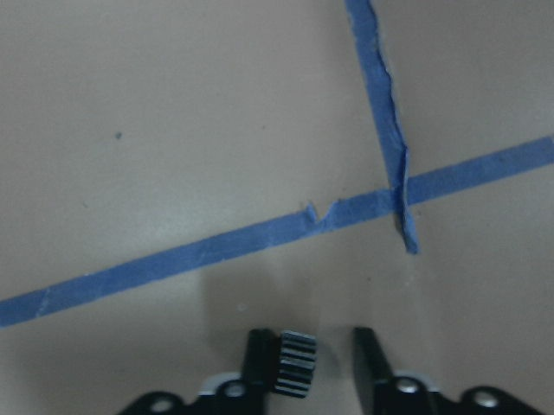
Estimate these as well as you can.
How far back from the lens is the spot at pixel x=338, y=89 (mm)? 141 mm, roughly.
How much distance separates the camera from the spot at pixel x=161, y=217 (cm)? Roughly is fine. Estimated at 15 cm.
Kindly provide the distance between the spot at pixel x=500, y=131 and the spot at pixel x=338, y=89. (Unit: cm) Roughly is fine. 6 cm
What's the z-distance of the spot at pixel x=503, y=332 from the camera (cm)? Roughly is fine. Maybe 15 cm.
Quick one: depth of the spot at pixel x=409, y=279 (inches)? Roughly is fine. It's roughly 6 in from the lens.
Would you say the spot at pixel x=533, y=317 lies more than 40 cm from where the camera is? nope
